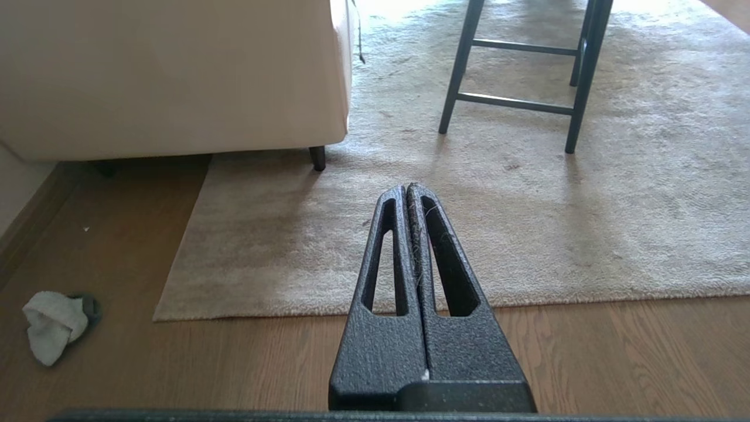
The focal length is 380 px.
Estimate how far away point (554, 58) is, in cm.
141.2
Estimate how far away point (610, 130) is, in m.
1.14
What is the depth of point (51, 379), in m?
0.76
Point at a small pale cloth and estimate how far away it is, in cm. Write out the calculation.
Position in the image: (53, 311)
Endpoints: (29, 300), (72, 341)
Size in the image = √((72 - 29)² + (341 - 300)²) = 59 px
Real size ≈ 11.6 cm
Distance from the camera = focal length · real size / size in the image = 380 · 11.6 / 59 = 74.7 cm
